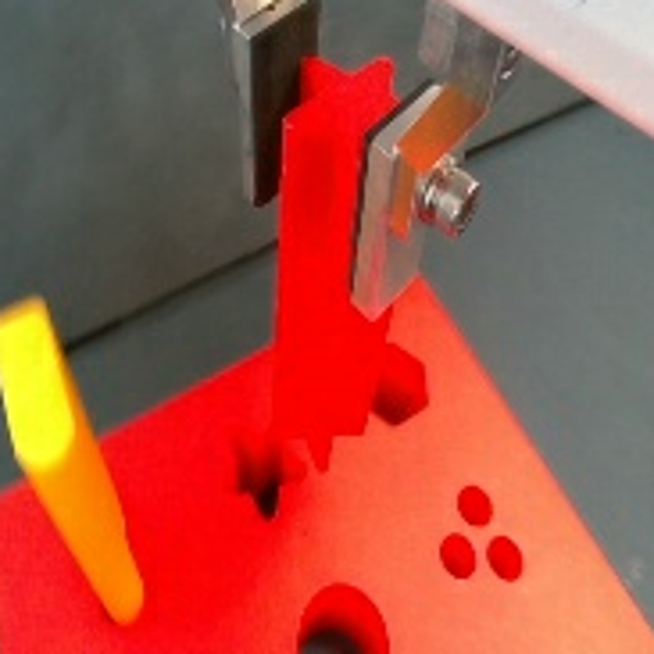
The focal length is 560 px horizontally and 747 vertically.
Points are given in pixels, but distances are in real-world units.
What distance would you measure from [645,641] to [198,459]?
7.59 inches

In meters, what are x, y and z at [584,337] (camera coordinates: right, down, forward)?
(0.164, 0.005, 0.367)

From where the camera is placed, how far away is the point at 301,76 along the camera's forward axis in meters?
0.137

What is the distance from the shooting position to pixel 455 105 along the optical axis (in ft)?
0.368

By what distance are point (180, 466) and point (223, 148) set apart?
167 millimetres

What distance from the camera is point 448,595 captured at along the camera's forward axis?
0.231 meters

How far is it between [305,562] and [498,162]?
30.2 cm

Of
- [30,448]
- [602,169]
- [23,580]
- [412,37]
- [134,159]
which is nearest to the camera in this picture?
[30,448]

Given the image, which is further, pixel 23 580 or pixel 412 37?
pixel 412 37

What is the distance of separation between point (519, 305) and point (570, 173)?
0.388 ft

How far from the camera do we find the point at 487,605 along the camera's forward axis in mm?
230

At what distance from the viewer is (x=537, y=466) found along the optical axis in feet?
0.860

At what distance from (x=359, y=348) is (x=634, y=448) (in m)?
0.239

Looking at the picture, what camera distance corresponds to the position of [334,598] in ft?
0.779

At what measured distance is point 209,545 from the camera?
0.230 meters

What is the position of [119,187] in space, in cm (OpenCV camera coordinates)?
(-12.3, -6.2, 32.4)

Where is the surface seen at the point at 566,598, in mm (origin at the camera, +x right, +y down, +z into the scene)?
(99, 84, 235)

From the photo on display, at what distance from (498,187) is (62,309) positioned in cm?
31.0

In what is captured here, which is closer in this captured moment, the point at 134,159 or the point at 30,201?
the point at 30,201

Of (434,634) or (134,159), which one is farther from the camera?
(134,159)

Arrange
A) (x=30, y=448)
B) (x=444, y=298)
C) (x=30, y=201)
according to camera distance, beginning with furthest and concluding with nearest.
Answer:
(x=444, y=298)
(x=30, y=201)
(x=30, y=448)

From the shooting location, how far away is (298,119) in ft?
0.416

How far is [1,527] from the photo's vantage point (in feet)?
0.735
